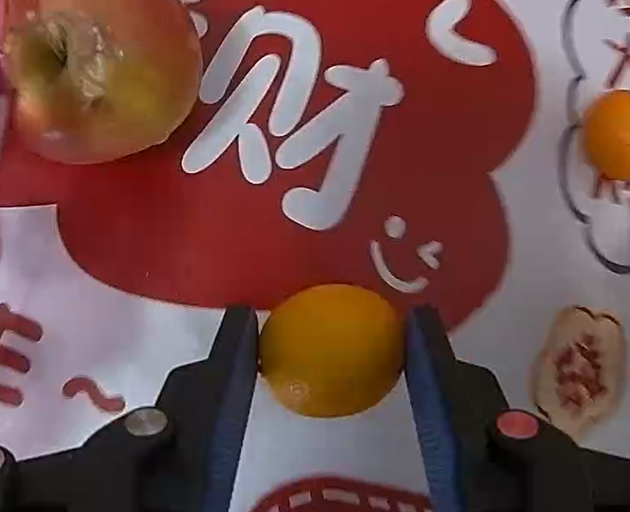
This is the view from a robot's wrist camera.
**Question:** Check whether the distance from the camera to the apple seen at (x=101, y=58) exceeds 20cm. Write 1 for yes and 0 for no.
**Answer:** 0

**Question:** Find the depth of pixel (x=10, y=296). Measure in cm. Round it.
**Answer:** 16

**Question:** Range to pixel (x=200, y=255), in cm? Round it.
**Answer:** 18

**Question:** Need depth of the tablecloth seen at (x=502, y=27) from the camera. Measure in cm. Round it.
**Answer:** 22

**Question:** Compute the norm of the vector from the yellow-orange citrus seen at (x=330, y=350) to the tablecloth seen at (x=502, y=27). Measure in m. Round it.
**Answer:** 0.18

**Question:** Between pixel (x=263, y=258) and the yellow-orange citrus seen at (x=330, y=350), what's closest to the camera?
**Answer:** yellow-orange citrus seen at (x=330, y=350)

